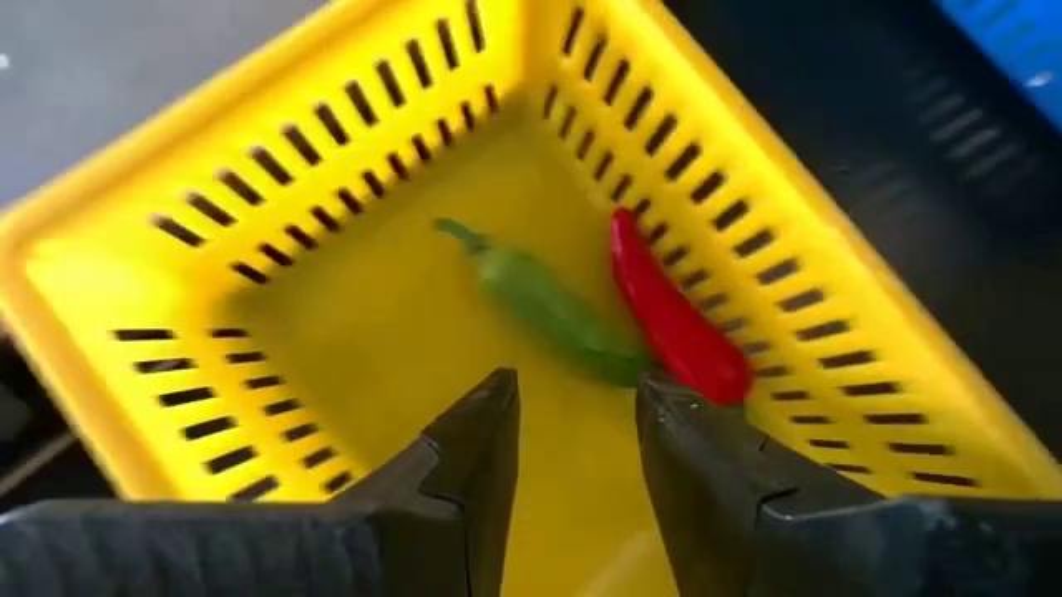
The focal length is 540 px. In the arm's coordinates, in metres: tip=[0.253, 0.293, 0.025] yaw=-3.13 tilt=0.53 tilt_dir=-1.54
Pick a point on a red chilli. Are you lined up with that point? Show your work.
Red chilli: pixel (674, 324)
Where the gripper would land: (575, 397)
Offset right in the image: about 0.023 m
Offset up in the image: about 0.018 m
Image right, in the arm's axes = (cos(yaw), sin(yaw)) = (cos(-3.13), sin(-3.13)) = (-1.000, -0.012)
Image up, in the arm's axes = (-sin(yaw), cos(yaw)) = (0.012, -1.000)
Move = offset right * image right + offset up * image up = 0.023 * (-1.000, -0.012) + 0.018 * (0.012, -1.000) = (-0.023, -0.018) m
Goal = tip + move = (0.253, 0.293) + (-0.023, -0.018) = (0.230, 0.275) m
Distance to move = sqrt((-0.023)^2 + (-0.018)^2) = 0.029 m
Lined up (within 0.02 m)? 0.029 >= 0.02, so no
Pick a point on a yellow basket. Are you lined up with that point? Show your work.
Yellow basket: pixel (332, 249)
Where the gripper would land: (575, 397)
Offset right in the image: about -0.063 m
Offset up in the image: about 0.038 m
Image right, in the arm's axes = (cos(yaw), sin(yaw)) = (cos(-3.13), sin(-3.13)) = (-1.000, -0.012)
Image up, in the arm's axes = (-sin(yaw), cos(yaw)) = (0.012, -1.000)
Move = offset right * image right + offset up * image up = -0.063 * (-1.000, -0.012) + 0.038 * (0.012, -1.000) = (0.063, -0.037) m
Goal = tip + move = (0.253, 0.293) + (0.063, -0.037) = (0.316, 0.256) m
Distance to move = sqrt(0.063^2 + (-0.037)^2) = 0.073 m
Lined up (within 0.02 m)? 0.073 >= 0.02, so no
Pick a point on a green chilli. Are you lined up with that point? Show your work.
Green chilli: pixel (548, 310)
Where the gripper would land: (575, 397)
Offset right in the image: about -0.007 m
Offset up in the image: about 0.021 m
Image right, in the arm's axes = (cos(yaw), sin(yaw)) = (cos(-3.13), sin(-3.13)) = (-1.000, -0.012)
Image up, in the arm's axes = (-sin(yaw), cos(yaw)) = (0.012, -1.000)
Move = offset right * image right + offset up * image up = -0.007 * (-1.000, -0.012) + 0.021 * (0.012, -1.000) = (0.007, -0.021) m
Goal = tip + move = (0.253, 0.293) + (0.007, -0.021) = (0.260, 0.272) m
Distance to move = sqrt(0.007^2 + (-0.021)^2) = 0.022 m
Lined up (within 0.02 m)? 0.022 >= 0.02, so no
